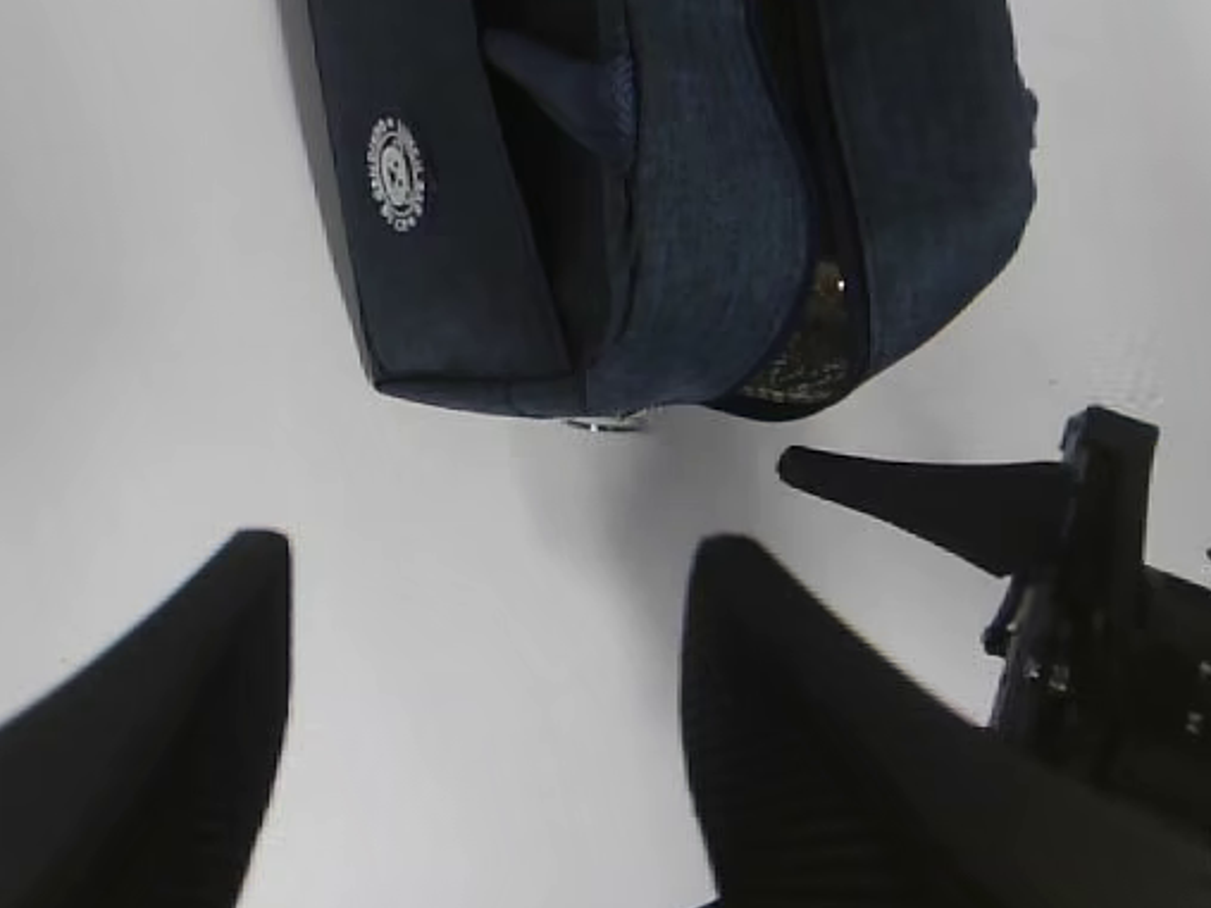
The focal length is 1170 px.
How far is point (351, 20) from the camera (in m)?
0.330
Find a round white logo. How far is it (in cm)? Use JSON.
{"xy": [394, 160], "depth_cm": 31.8}
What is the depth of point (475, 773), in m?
0.411
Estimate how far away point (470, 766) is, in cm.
41.1
